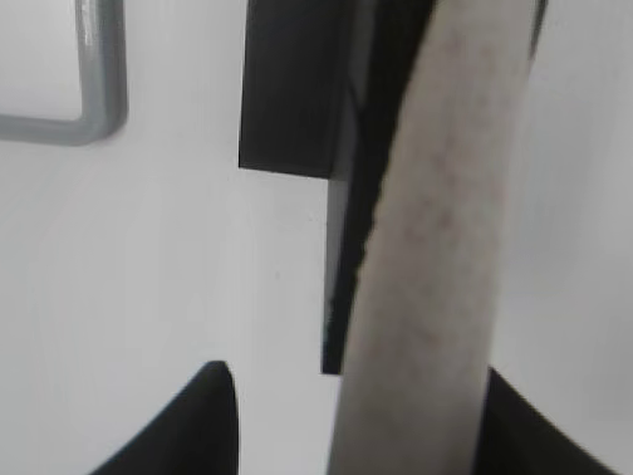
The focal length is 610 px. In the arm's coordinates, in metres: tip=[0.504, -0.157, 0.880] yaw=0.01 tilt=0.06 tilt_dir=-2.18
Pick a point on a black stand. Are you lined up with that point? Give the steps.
Black stand: at (293, 87)
Where the gripper would land: (344, 407)
Gap right in the image ≈ -0.018 m
Gap up in the image ≈ 0.044 m
Image right, in the arm's axes = (cos(yaw), sin(yaw)) = (cos(0.01), sin(0.01)) = (1.000, 0.010)
Image up, in the arm's axes = (-sin(yaw), cos(yaw)) = (-0.010, 1.000)
Move = gap right * image right + gap up * image up = -0.018 * (1.000, 0.010) + 0.044 * (-0.010, 1.000) = (-0.018, 0.044) m
New position = tip + move = (0.504, -0.157) + (-0.018, 0.044) = (0.486, -0.113) m
Distance to move = sqrt((-0.018)^2 + 0.044^2) = 0.048 m
Lined up (within 0.02 m)? 0.048 >= 0.02, so no
